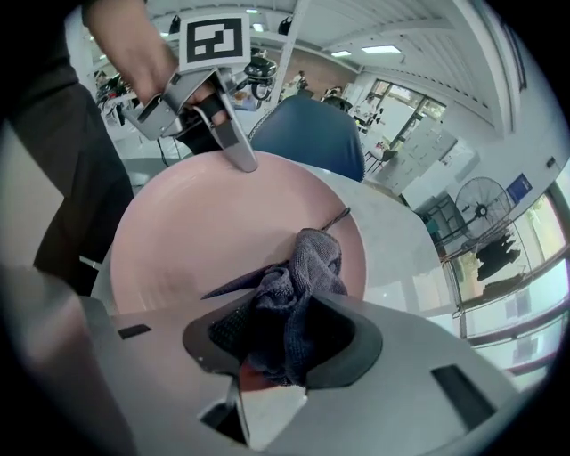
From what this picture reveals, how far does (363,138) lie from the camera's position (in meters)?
3.627

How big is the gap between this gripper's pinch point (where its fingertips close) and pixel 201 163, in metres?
0.148

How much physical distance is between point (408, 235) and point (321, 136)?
1.340 feet

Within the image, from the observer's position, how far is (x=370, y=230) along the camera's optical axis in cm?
20.7

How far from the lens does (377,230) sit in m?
0.211

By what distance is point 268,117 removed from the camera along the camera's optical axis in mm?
369

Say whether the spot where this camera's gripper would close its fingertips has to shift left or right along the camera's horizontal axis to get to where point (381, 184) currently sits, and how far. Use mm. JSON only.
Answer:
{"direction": "right", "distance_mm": 2134}

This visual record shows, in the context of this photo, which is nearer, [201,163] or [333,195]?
[201,163]

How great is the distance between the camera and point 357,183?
0.889 feet

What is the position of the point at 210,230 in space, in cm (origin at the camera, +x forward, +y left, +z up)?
(12.2, 7.2, -0.6)

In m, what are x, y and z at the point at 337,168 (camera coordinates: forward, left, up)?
(0.478, -0.207, 0.216)

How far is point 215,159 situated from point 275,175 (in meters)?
0.073

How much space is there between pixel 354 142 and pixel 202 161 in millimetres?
513

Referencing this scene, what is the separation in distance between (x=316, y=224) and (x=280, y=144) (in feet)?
1.226

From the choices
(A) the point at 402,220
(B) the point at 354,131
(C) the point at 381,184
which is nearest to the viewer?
(A) the point at 402,220

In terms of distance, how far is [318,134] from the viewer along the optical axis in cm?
41.2

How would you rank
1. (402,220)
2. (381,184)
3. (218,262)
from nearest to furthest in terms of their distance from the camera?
(218,262) → (402,220) → (381,184)

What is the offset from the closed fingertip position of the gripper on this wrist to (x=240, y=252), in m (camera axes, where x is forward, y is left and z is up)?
(0.014, 0.034, 0.027)

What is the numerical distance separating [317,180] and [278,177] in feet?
0.171

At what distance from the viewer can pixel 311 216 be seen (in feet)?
0.560

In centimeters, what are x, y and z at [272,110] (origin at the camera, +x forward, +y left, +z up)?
(36.7, 3.8, 37.8)

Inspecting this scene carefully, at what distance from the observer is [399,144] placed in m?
2.688

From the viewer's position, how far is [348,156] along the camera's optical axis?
0.446m

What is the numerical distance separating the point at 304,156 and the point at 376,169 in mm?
3448

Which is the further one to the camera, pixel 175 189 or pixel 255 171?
pixel 255 171
